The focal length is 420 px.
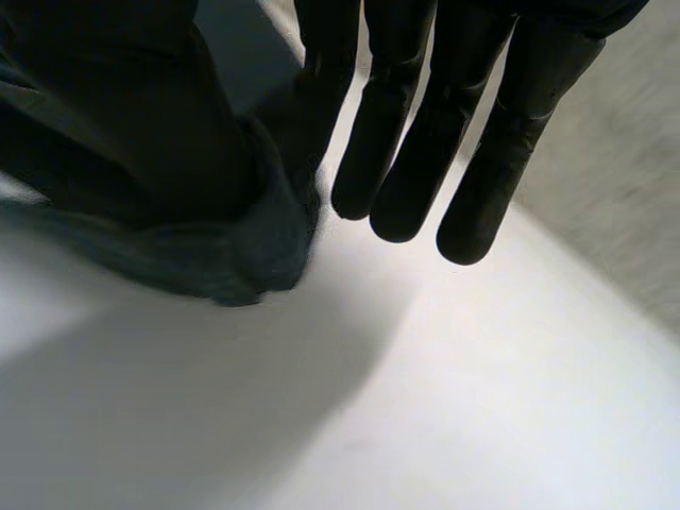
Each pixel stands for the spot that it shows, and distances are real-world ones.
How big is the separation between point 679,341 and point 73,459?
2.367 ft

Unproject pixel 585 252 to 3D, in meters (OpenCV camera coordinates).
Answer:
(0.356, 0.001, 0.593)

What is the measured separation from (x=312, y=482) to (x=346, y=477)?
13 mm

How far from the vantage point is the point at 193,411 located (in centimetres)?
12.1

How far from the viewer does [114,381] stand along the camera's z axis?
4.69 inches

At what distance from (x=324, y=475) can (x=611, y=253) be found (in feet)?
1.962

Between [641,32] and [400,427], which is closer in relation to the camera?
[400,427]

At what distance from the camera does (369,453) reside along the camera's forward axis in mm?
143

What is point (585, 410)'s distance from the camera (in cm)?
25.4

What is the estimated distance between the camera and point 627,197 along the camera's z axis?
552 millimetres

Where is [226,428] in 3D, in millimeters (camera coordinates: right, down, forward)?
(-32, 52, 122)

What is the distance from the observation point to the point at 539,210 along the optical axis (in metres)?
0.605

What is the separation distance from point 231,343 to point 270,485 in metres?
0.048

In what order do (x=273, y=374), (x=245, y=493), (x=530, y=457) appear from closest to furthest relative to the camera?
1. (x=245, y=493)
2. (x=273, y=374)
3. (x=530, y=457)

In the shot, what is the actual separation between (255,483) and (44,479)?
0.166 ft

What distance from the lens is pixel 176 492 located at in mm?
104

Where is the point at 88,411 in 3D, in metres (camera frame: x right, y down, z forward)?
(-0.066, 0.043, 0.111)

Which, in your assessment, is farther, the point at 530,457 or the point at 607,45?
the point at 607,45

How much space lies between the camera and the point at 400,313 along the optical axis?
0.214 m

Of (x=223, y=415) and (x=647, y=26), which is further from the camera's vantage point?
(x=647, y=26)

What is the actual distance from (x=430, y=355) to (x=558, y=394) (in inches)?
4.01

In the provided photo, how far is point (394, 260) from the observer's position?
0.825 feet

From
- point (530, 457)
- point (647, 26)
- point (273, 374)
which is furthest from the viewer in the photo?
point (647, 26)
